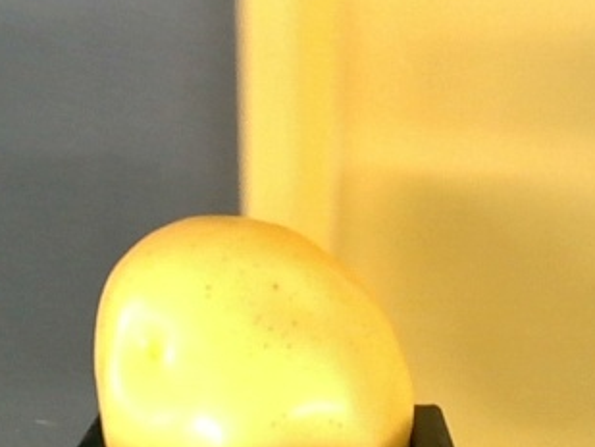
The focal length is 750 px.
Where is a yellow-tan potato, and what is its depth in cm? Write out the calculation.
Pixel: (253, 417)
Opposite edges: (103, 436), (411, 428)
Apparent span = sqrt((411 - 103)^2 + (436 - 428)^2) = 308 px
True span ≈ 5.7 cm
Depth = focal length * true span / apparent span = 750 * 5.7 / 308 = 13.9 cm
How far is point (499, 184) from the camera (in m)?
0.244
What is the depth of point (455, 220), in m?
0.250
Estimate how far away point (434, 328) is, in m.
0.265
